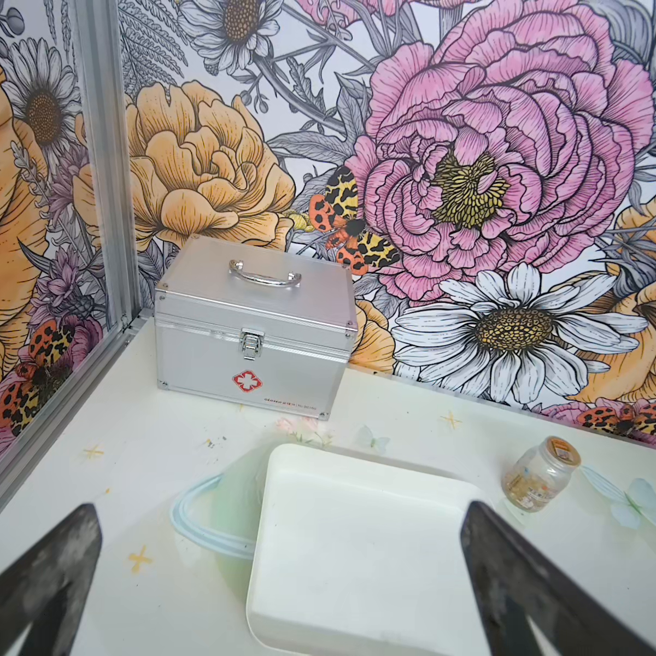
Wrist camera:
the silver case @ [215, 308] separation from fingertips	36.8cm
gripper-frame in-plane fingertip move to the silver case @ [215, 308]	left by 8.7cm, down by 10.5cm
